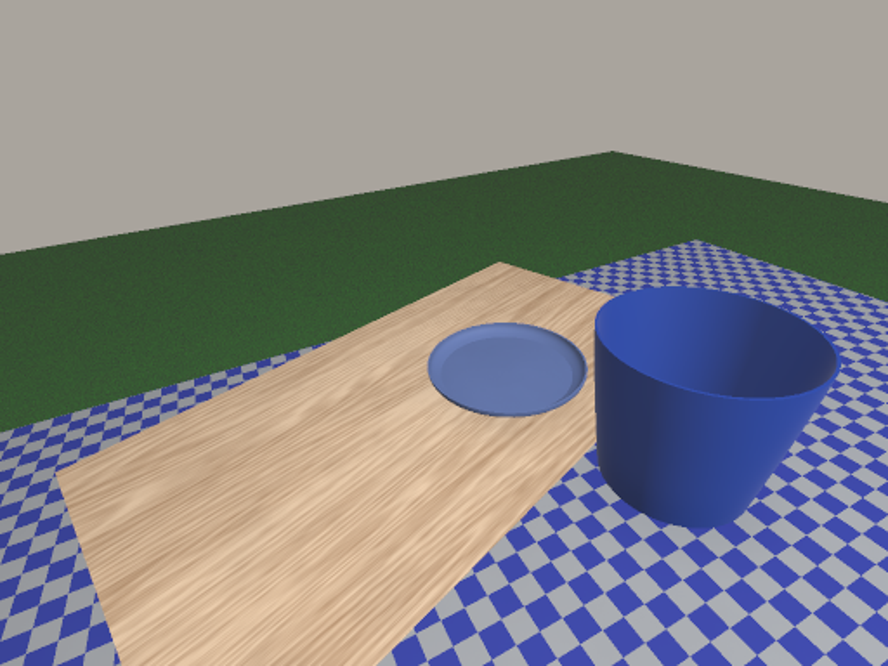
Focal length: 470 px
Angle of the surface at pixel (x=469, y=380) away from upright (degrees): 90
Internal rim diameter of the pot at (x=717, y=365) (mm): 142
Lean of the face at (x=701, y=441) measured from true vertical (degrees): 6
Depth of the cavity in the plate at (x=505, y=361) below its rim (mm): 12
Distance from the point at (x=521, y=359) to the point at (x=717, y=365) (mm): 194
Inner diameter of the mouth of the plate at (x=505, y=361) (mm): 164
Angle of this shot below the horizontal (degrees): 31
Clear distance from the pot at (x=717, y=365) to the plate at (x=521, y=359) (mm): 40
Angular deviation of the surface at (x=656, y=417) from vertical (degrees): 6
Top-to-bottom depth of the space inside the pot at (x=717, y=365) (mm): 126
